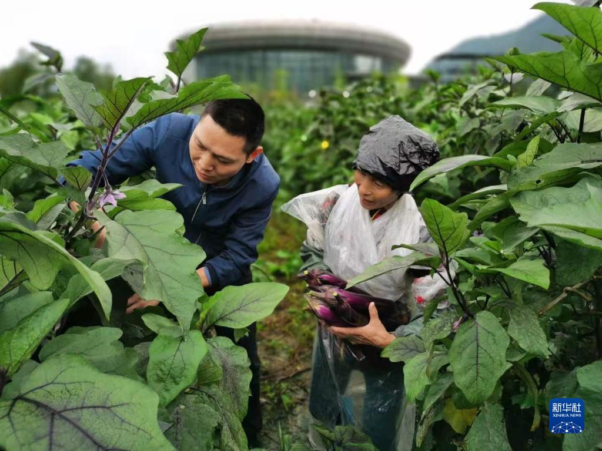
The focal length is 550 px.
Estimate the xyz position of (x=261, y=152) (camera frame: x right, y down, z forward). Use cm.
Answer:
(-16, -29, 221)

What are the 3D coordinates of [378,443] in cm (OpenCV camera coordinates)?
(28, 79, 199)

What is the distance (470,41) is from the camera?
55.4 meters

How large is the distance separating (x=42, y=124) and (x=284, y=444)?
1.84m

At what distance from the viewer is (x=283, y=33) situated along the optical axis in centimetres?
2741

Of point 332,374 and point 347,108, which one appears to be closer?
point 332,374

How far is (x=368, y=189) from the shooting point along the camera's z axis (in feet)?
5.90

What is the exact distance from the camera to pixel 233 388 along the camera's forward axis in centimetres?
114

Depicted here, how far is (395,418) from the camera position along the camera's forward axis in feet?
6.58

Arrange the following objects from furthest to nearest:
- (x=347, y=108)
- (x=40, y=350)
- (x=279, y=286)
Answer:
1. (x=347, y=108)
2. (x=279, y=286)
3. (x=40, y=350)

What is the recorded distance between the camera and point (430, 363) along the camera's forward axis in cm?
117

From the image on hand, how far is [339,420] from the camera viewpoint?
2.11 meters

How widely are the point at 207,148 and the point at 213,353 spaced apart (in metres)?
0.97

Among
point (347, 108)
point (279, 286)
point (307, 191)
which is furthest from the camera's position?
point (307, 191)

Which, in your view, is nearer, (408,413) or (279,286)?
(279,286)

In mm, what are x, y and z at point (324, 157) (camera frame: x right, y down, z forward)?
(219, -645, 5176)

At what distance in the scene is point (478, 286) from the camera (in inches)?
53.1

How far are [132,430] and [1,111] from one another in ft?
2.10

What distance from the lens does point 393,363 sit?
1.92 m

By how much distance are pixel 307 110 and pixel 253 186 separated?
191 inches

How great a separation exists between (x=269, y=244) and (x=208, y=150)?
10.9 ft

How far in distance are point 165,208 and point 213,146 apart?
823 millimetres

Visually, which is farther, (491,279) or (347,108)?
(347,108)
